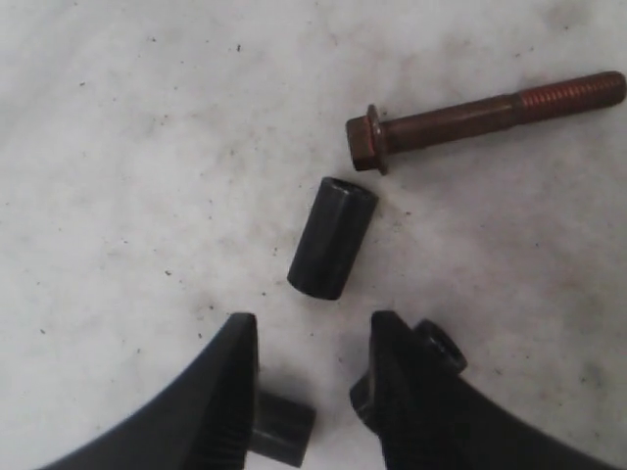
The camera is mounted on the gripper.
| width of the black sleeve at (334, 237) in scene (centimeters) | 1.7 |
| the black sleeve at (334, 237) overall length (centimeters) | 3.5 |
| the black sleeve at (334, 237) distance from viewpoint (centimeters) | 13.6 |
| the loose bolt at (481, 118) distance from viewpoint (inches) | 5.1 |
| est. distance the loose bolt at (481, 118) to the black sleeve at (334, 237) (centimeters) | 5.2 |
